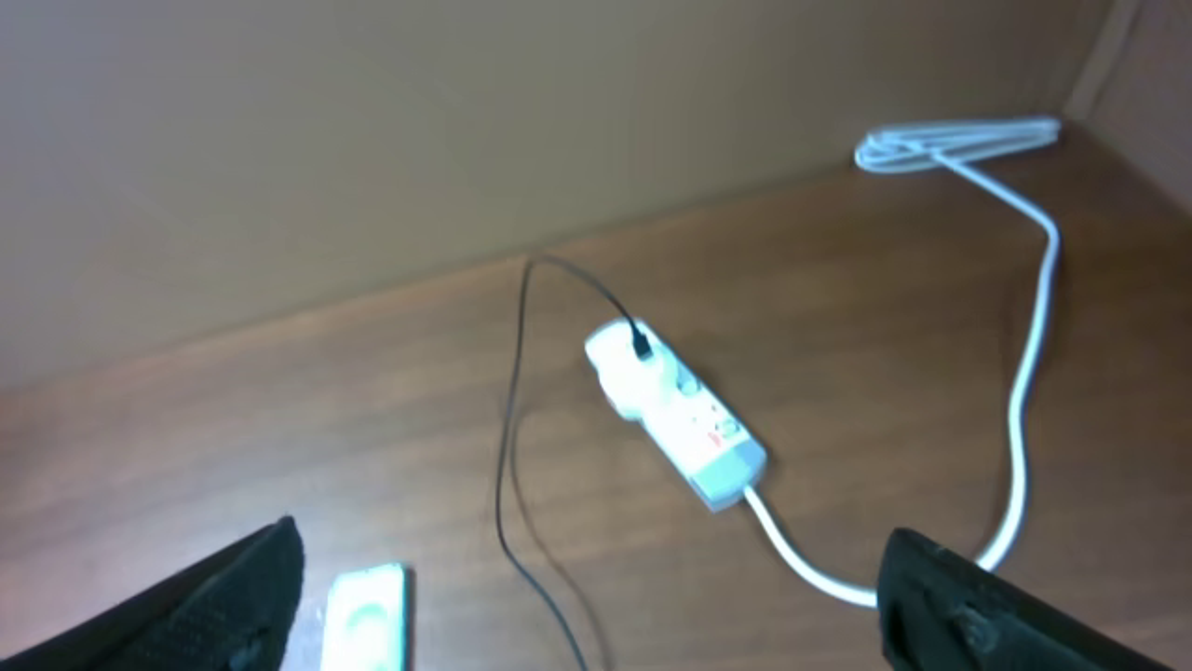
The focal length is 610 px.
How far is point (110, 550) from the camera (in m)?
0.610
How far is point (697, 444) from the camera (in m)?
0.515
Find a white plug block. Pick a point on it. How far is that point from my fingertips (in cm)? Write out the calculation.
Where the fingertips would meet: at (588, 556), depth ≈ 9.5 cm
White plug block: at (660, 397), depth ≈ 53.9 cm
Forward = object depth - fingertip depth = 53.9 - 9.5 = 44.4 cm
Right of the fingertips ≈ 6.3 cm
Down from the fingertips ≈ 2.2 cm
Distance = √(forward² + right² + down²) = √(44.4² + 6.3² + 2.2²) = 44.9 cm
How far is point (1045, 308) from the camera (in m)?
0.543
